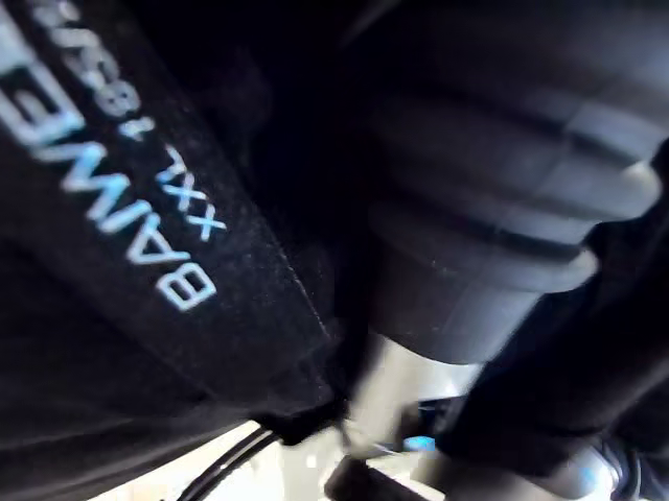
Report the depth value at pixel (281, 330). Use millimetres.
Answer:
71 mm
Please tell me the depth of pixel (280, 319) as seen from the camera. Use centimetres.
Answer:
6.9 cm
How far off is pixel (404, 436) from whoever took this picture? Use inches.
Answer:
3.4 in
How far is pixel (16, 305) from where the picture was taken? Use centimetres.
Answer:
4.6 cm
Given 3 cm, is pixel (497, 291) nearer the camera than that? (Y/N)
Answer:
N
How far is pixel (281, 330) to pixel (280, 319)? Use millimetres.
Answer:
3 mm
